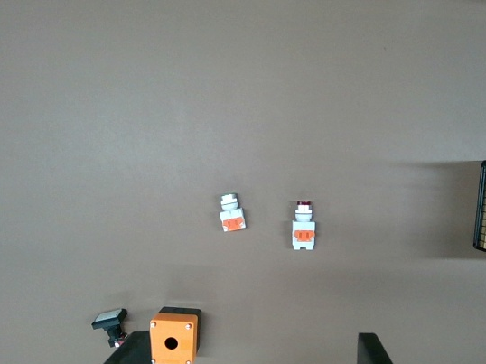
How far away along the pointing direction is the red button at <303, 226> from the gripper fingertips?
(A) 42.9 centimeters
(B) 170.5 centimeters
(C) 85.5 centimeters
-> A
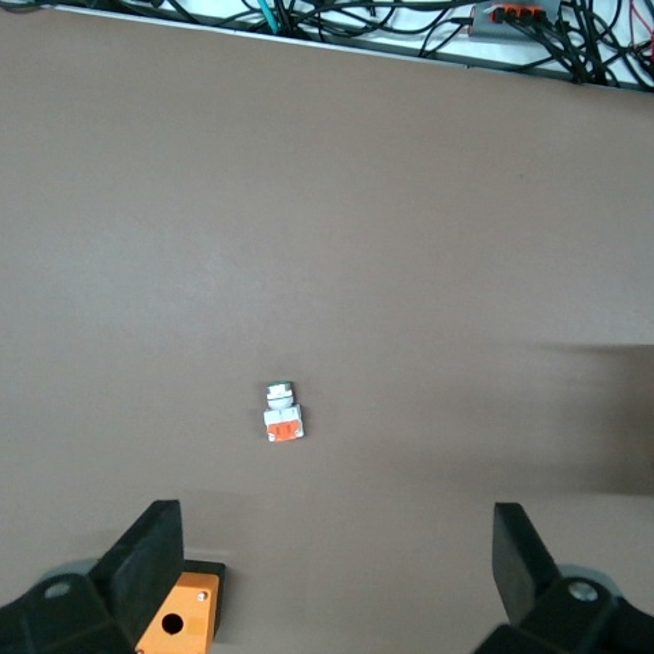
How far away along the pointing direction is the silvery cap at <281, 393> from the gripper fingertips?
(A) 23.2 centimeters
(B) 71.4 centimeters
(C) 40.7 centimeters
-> C
